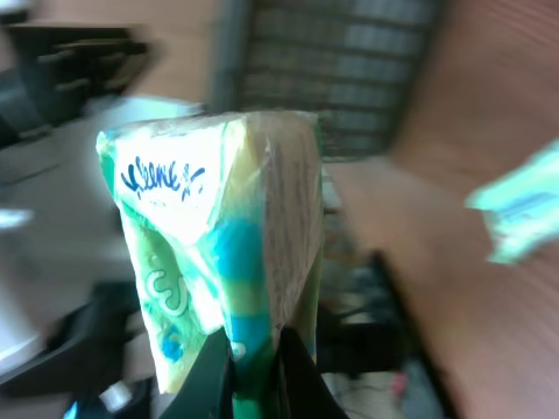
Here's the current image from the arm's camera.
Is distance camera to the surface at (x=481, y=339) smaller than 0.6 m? Yes
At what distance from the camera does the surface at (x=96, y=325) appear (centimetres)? Roughly 35.7 cm
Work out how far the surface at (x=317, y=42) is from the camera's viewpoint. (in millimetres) Roughly 460 mm
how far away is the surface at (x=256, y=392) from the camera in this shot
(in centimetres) Roughly 8.2 cm
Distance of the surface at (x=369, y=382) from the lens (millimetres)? Roughly 508 mm
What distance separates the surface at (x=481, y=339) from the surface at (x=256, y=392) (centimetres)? Roughly 37.8 cm
